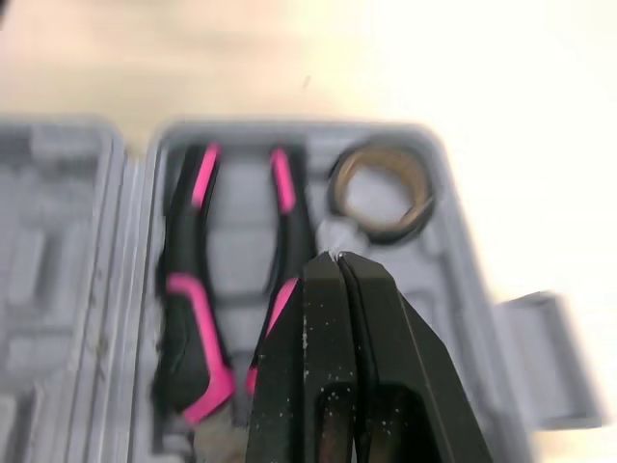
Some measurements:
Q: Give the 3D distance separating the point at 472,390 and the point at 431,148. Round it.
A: Approximately 9 cm
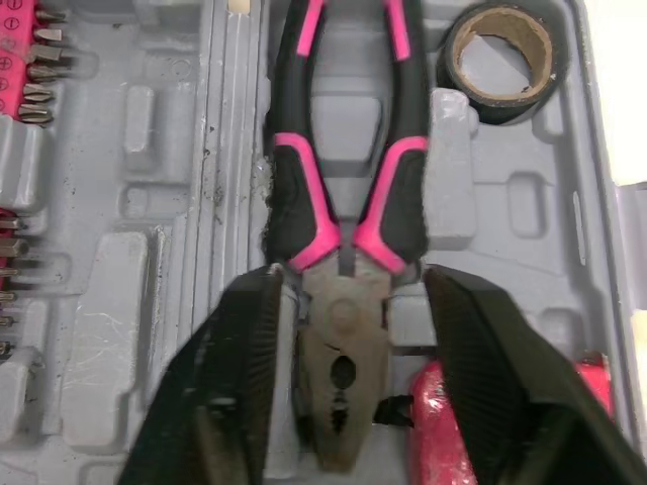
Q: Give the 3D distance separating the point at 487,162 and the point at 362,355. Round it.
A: Approximately 8 cm
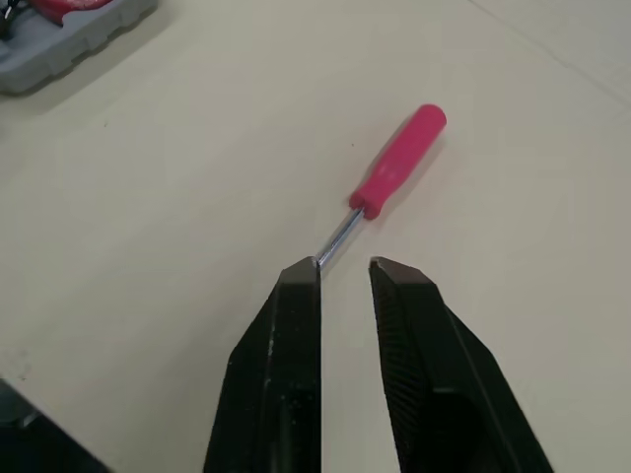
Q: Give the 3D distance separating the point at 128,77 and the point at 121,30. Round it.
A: Approximately 3 cm
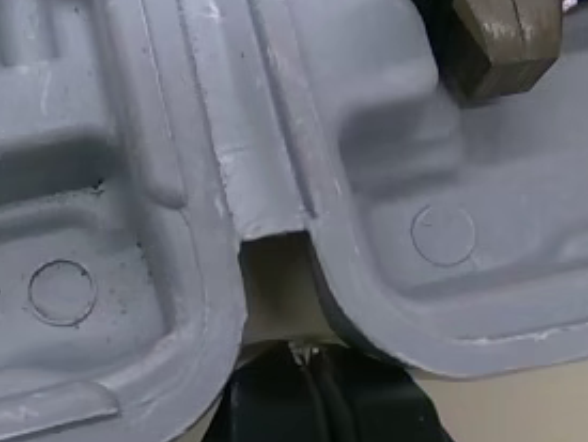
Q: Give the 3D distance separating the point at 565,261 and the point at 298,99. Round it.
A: Approximately 4 cm
